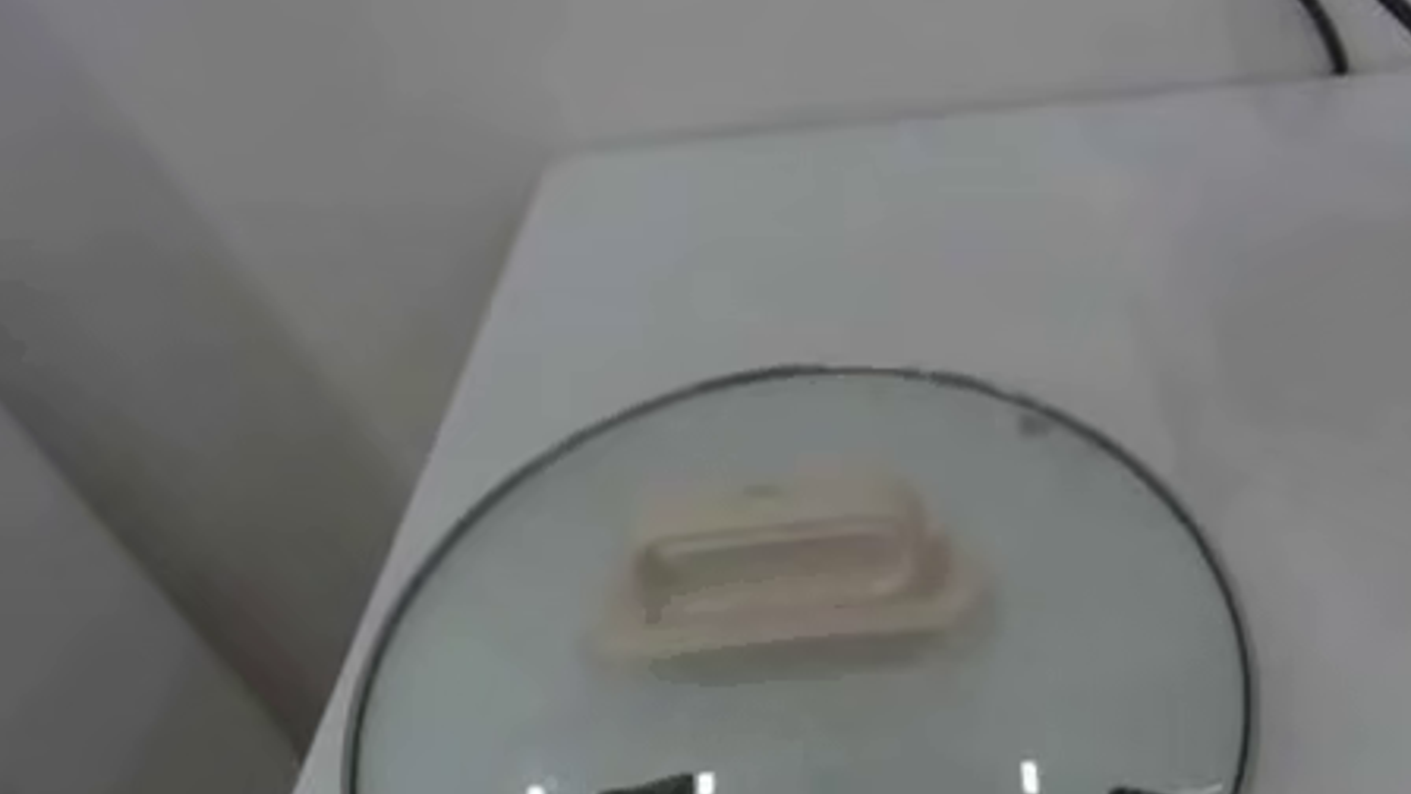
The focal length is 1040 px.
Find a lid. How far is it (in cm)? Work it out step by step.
Pixel: (918, 764)
Opposite edges: (349, 739), (1223, 580)
Size in pixels = sqrt((1223 - 349)^2 + (739 - 580)^2) = 888 px
Real size ≈ 28.2 cm
Depth = focal length * real size / size in pixels = 1040 * 28.2 / 888 = 33.0 cm
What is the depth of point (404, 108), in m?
0.569
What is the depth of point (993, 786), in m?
0.296
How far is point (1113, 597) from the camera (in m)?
0.335
